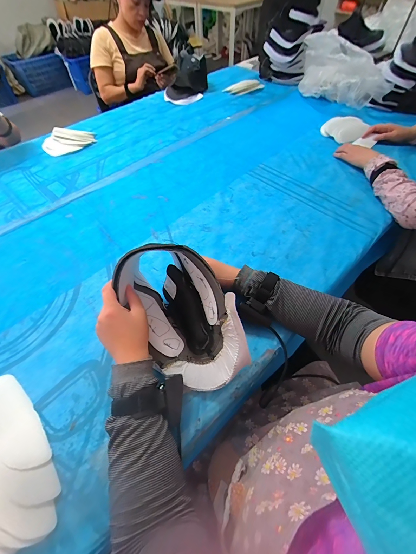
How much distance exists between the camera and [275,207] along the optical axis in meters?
0.708

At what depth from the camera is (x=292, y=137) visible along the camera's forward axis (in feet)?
3.089

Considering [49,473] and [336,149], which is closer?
[49,473]

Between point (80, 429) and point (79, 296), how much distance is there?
0.266 meters

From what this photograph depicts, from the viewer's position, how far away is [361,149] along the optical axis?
2.677 feet

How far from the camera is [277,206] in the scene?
71.3 cm

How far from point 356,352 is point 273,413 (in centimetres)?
25.2

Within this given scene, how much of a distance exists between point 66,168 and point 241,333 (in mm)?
870

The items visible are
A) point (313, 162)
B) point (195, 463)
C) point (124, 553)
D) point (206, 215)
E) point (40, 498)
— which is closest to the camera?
point (124, 553)

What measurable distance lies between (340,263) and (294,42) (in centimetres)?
110.9

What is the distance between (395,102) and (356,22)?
672mm

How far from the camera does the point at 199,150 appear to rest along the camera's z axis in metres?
0.887

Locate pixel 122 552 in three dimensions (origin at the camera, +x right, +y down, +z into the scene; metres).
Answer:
(-0.097, 0.311, 0.277)

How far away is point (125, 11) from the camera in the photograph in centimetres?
124.8

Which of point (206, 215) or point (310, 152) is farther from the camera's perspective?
point (310, 152)

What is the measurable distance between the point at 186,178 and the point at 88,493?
2.558 ft

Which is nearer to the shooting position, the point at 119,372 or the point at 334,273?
the point at 119,372

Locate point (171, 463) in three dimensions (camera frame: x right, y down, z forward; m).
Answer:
(-0.049, 0.254, 0.333)

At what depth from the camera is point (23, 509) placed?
0.328 m

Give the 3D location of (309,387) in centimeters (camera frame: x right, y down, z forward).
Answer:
(24.5, 26.6, 59.2)

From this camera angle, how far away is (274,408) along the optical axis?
0.552 meters

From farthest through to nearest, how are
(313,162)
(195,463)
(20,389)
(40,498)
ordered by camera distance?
(313,162) → (195,463) → (20,389) → (40,498)

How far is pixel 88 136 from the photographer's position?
964 millimetres
